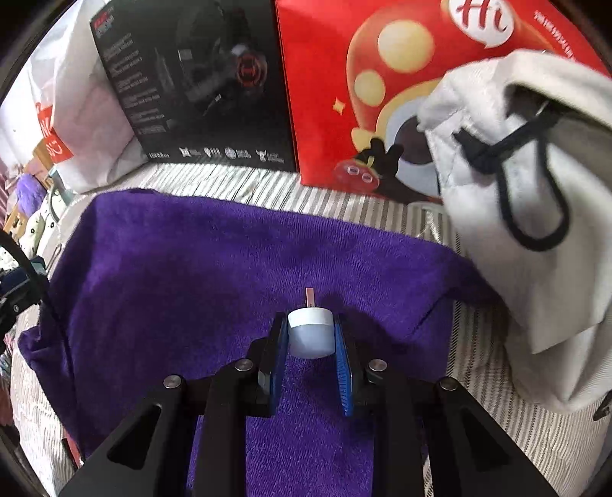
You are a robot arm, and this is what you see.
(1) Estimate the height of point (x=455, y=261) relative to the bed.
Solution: 4.4cm
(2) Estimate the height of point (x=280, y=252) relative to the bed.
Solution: 2.1cm
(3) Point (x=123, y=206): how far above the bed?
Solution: 3.3cm
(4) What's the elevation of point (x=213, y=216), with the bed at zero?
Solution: 3.4cm
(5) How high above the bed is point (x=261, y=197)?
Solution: 0.0cm
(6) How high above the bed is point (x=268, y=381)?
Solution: 6.2cm
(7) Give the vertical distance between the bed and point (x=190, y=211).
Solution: 3.5cm
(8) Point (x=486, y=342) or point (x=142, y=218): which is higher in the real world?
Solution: Point (x=142, y=218)
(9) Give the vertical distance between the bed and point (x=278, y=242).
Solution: 2.6cm
